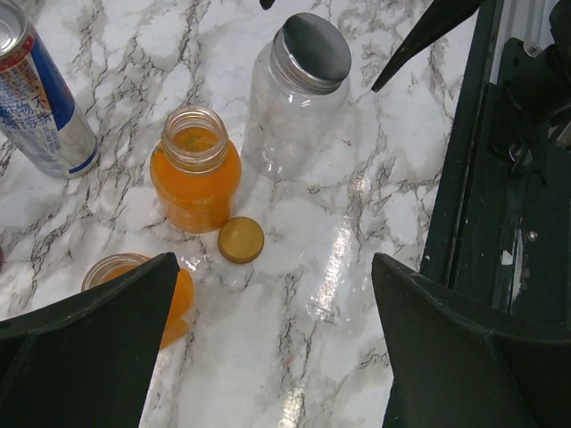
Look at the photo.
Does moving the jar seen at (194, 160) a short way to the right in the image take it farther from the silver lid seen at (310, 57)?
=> No.
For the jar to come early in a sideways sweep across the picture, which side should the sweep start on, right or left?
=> Left.
